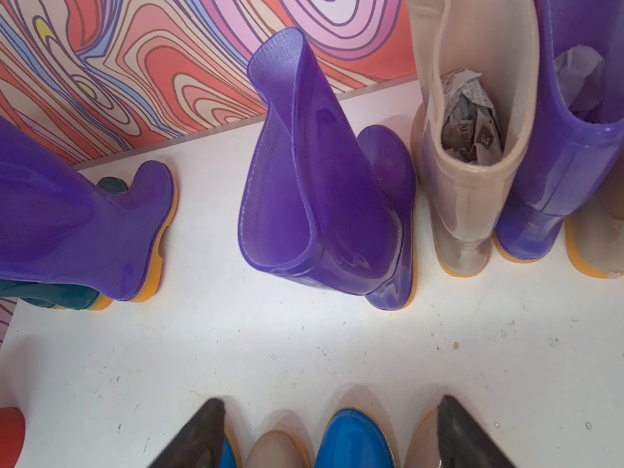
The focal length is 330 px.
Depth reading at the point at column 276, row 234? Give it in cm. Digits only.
17.7
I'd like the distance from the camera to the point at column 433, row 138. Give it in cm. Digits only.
15.6
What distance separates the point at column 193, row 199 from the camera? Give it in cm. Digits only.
59.8
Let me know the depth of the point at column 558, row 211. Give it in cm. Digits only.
21.6
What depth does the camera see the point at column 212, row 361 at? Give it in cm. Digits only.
46.5
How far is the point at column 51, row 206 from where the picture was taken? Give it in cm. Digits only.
40.2
